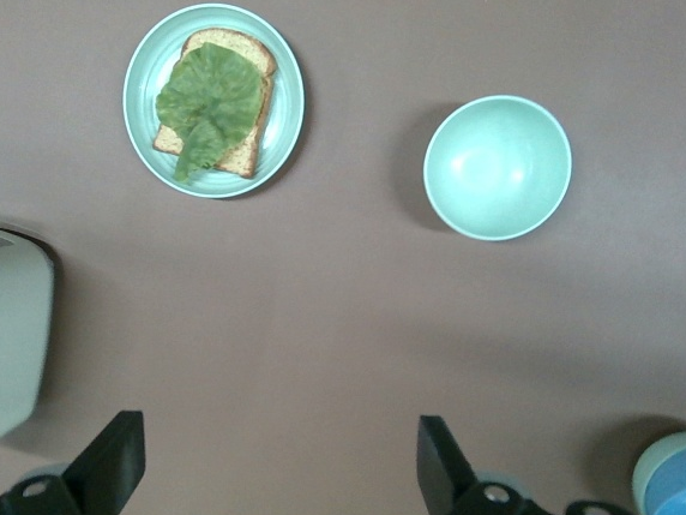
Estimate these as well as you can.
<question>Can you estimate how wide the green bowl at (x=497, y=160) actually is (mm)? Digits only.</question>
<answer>136</answer>
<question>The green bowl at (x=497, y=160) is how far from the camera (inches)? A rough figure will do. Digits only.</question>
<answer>19</answer>
